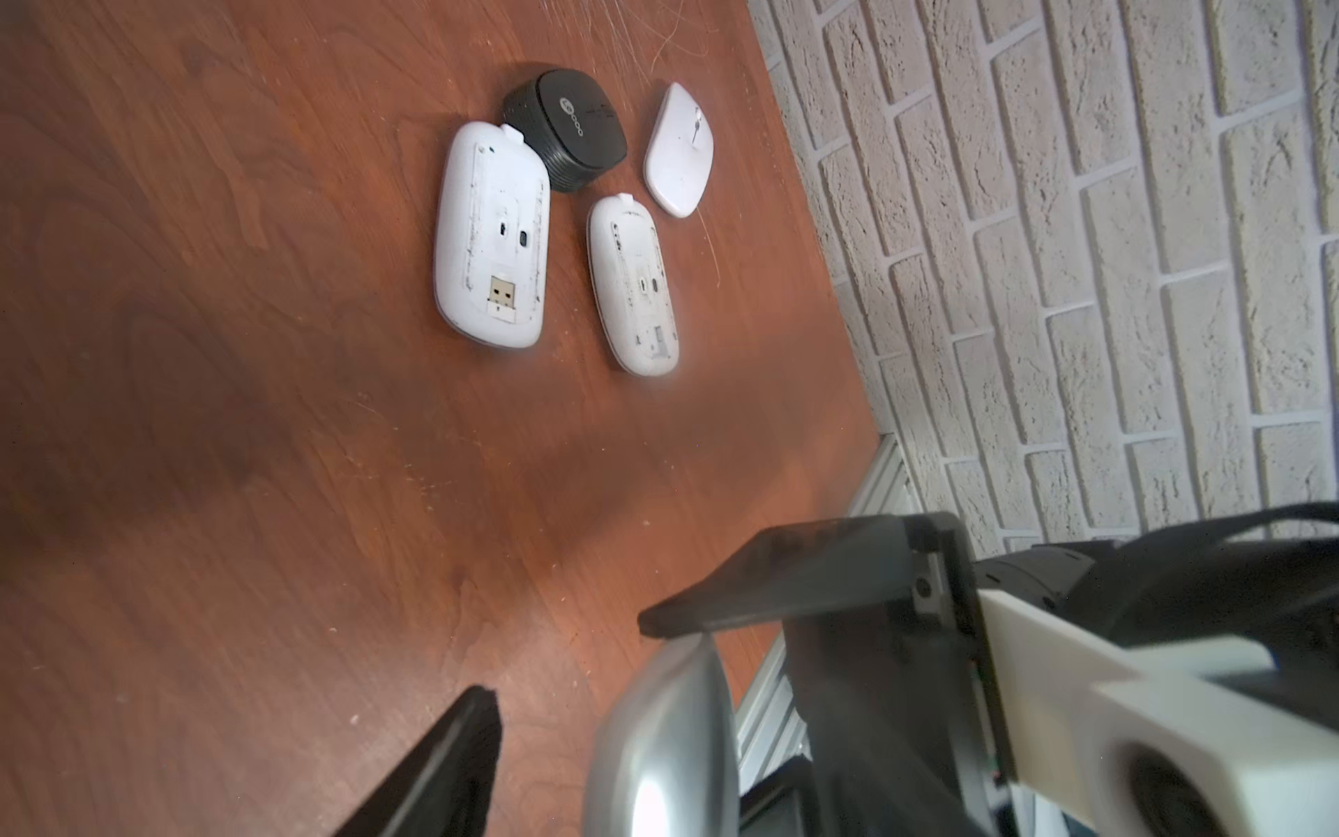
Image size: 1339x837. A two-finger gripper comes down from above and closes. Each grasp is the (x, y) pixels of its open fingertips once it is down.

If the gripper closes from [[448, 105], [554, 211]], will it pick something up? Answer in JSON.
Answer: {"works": true}

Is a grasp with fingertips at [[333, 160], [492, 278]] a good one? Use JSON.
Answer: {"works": false, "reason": "finger_hits_object"}

